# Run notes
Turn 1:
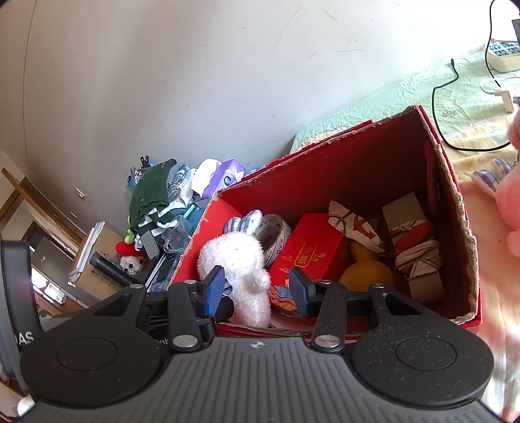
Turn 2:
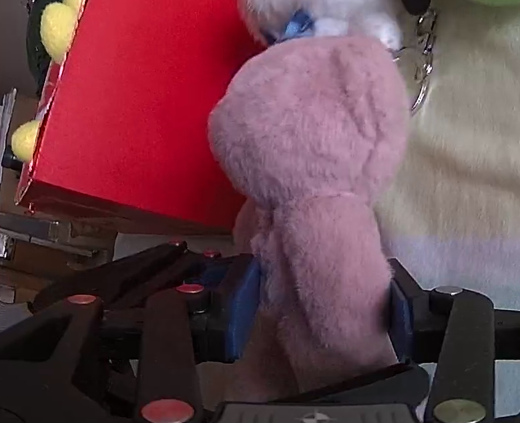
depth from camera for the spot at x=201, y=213 ~28.5 cm.
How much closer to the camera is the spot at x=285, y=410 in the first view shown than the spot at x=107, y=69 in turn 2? 22.3 cm.
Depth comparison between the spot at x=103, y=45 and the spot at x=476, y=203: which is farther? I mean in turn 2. The spot at x=103, y=45.
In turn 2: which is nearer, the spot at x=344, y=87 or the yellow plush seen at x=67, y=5 The spot at x=344, y=87.
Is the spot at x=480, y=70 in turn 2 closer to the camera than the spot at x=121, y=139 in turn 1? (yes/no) Yes.
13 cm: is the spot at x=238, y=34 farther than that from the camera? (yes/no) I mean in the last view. Yes.
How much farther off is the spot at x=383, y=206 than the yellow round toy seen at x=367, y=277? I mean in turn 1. ~7.5 cm.
